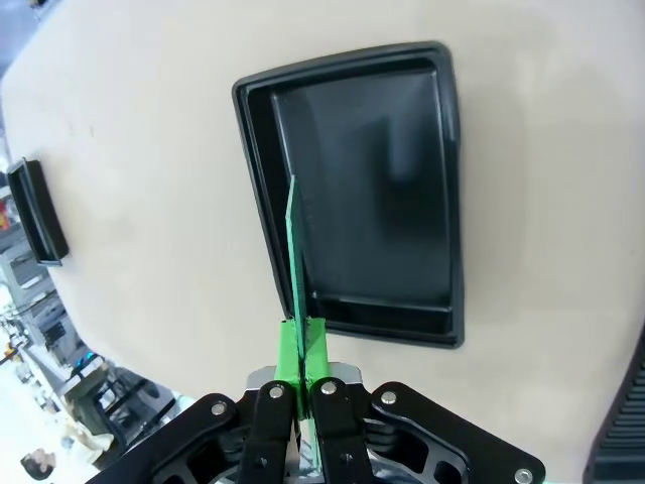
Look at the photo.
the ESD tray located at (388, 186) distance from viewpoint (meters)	0.233
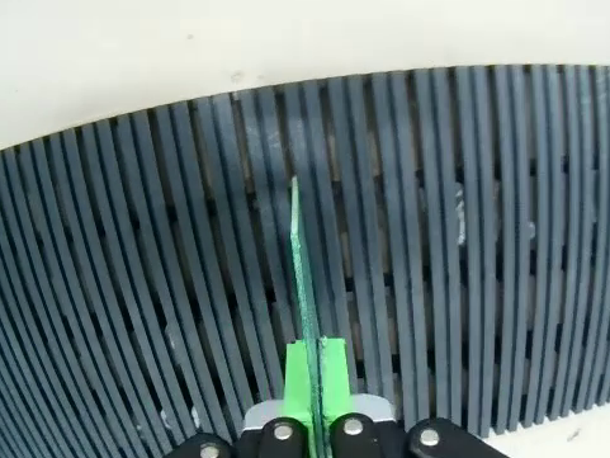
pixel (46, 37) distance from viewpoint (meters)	0.170
